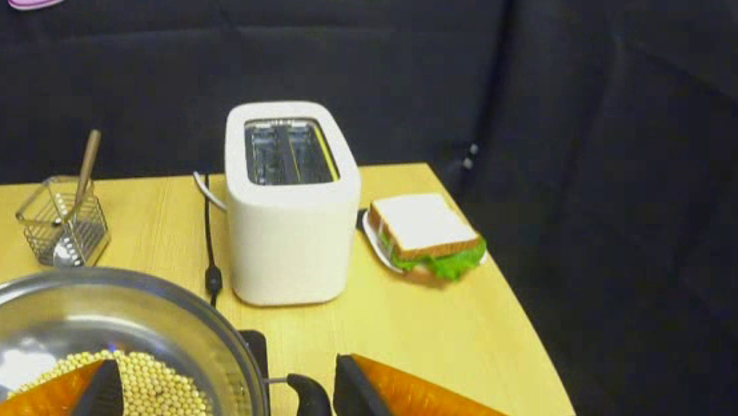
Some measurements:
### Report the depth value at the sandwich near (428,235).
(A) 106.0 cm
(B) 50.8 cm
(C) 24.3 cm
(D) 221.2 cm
B

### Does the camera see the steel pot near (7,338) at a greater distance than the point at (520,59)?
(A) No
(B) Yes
A

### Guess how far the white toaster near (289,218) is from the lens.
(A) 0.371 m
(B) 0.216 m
A

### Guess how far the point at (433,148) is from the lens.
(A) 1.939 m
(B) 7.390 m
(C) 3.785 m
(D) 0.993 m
D

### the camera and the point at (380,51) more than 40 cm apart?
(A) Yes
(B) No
A

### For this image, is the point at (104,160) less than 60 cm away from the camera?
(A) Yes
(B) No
B

